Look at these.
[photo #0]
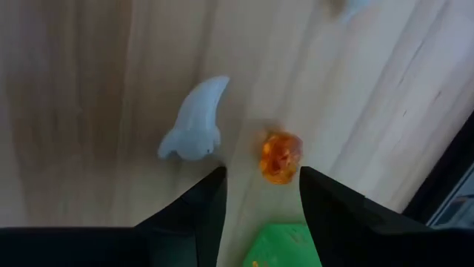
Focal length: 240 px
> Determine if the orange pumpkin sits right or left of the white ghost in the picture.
right
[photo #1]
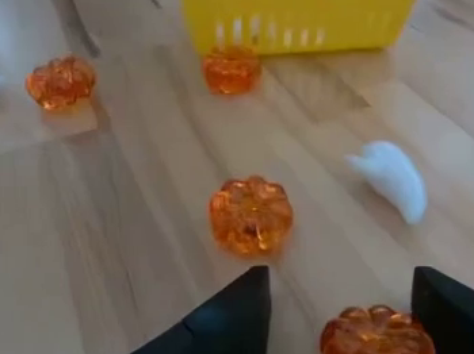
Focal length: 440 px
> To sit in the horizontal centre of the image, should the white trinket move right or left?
left
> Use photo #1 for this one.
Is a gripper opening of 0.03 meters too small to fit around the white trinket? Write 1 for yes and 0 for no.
0
